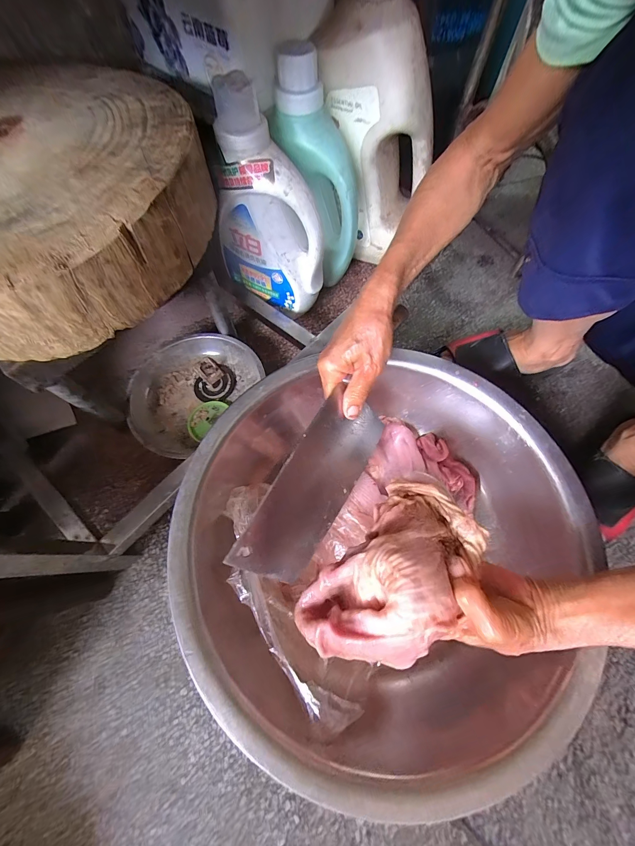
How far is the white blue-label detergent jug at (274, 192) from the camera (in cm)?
43.4
